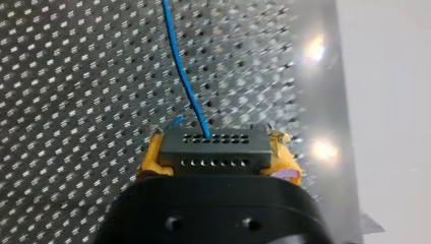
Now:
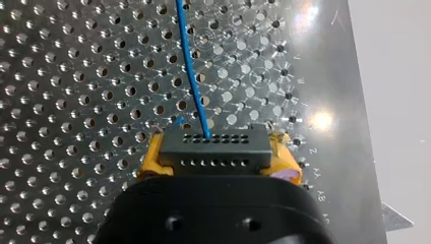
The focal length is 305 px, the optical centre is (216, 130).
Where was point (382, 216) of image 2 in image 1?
[360, 220]
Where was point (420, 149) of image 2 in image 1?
[393, 168]
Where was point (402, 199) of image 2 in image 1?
[377, 207]
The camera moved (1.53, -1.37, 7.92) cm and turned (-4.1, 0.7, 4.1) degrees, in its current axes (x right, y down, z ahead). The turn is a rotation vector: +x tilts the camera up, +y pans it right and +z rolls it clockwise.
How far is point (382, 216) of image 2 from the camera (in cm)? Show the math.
Same point in image 1: (360, 220)
Lens distortion: small
Without the rotation = (360, 220) rotated by (4.1, -0.7, -4.1) degrees = (358, 186)
Shift in y = 186 − 216 = -30 px
Pixels from centre = 186 − 130 = 56 px
Depth = (focal length × move down − pixels from centre × move ahead) / shift = (305 × (-1.37) − 56 × 7.92) / (-30) = (-417.85 − 443.52) / (-30) = -861.37 / (-30) = 28.7 cm
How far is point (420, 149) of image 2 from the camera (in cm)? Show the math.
Same point in image 1: (393, 168)
Lens distortion: small
Without the rotation = (393, 168) rotated by (4.1, -0.7, -4.1) degrees = (389, 133)
Shift in x = 389 − 420 = -31 px
Pixels from centre = 389 − 216 = 173 px
Depth = (focal length × move right − pixels from centre × move ahead) / shift = (305 × 1.53 − 173 × 7.92) / (-31) = (466.65 − 1370.16) / (-31) = -903.51 / (-31) = 29.1 cm
